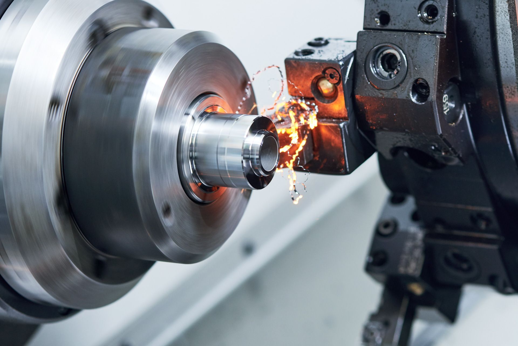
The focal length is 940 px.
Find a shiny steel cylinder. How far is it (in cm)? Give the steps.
Pixel: (235, 150)
Endpoints: (193, 146), (278, 154)
Size in pixels = √((278 - 193)² + (154 - 146)²) = 85 px
True size ≈ 5.3 cm
Depth = focal length · true size / size in pixels = 940 · 5.3 / 85 = 58.6 cm
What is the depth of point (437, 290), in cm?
85.0
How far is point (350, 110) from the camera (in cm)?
65.6
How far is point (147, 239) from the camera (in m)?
0.58
